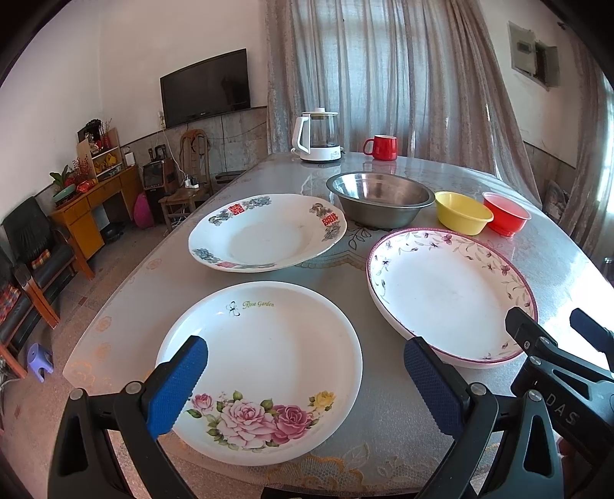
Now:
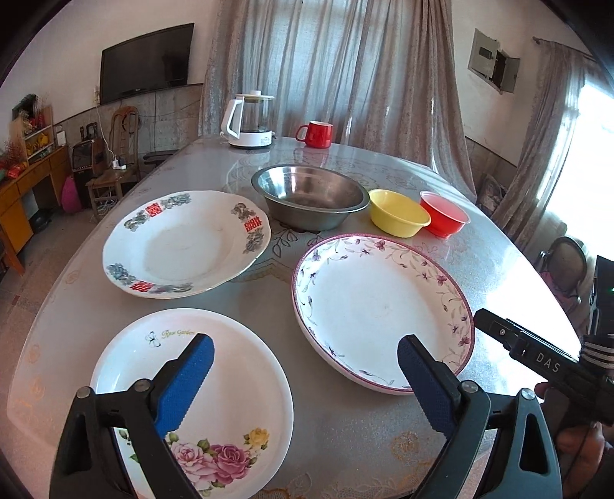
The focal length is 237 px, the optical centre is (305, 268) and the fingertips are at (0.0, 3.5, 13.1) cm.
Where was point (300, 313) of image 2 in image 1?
[375, 291]
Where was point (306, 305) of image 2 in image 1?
[380, 286]
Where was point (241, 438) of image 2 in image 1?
[306, 400]
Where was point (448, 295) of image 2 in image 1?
[512, 284]
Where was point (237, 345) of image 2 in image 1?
[315, 314]
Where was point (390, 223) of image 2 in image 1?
[456, 221]
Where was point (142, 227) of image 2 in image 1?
[225, 223]
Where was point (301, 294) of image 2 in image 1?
[375, 276]
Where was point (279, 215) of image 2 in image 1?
[353, 215]
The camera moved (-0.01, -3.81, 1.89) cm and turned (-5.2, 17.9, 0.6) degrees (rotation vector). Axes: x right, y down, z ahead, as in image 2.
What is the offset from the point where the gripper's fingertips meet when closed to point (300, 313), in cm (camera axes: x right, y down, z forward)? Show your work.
In image 1: (375, 291)
Lens distortion: small
With the camera's turn undone = (375, 291) rotated by (5.2, -17.9, -0.6) degrees = (299, 268)
Shift in y = 268 - 313 = -45 px
Pixels from centre = 268 - 268 = 0 px
Depth = (focal length * move down - pixels from centre * move ahead) / shift = (237 * (-3.81) - 0 * 1.89) / (-45) = (-902.97 - 0) / (-45) = -902.97 / (-45) = 20.1 cm
Right of the camera = (x - centre x) * depth / focal length = (300 - 305) * 20.1 / 237 = -0.4 cm
Down from the camera = (y - centre y) * depth / focal length = (313 - 268) * 20.1 / 237 = 3.8 cm
Offset = (right, down, depth) - fingertips = (-0.4, 3.8, 20.1) - (0.0, 3.5, 13.1) = (-0.4, 0.3, 7.0) cm
Between the fingers? no
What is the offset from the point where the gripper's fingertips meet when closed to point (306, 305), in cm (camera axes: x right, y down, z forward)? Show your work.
In image 1: (380, 286)
Lens distortion: small
With the camera's turn undone = (380, 286) rotated by (5.2, -17.9, -0.6) degrees = (304, 264)
Shift in y = 264 - 305 = -41 px
Pixels from centre = 264 - 268 = -4 px
Depth = (focal length * move down - pixels from centre * move ahead) / shift = (237 * (-3.81) - (-4) * 1.89) / (-41) = (-902.97 - (-7.56)) / (-41) = -895.41 / (-41) = 21.8 cm
Right of the camera = (x - centre x) * depth / focal length = (306 - 305) * 21.8 / 237 = 0.1 cm
Down from the camera = (y - centre y) * depth / focal length = (305 - 268) * 21.8 / 237 = 3.4 cm
Offset = (right, down, depth) - fingertips = (0.1, 3.4, 21.8) - (0.0, 3.5, 13.1) = (0.1, -0.1, 8.7) cm
Between the fingers? no
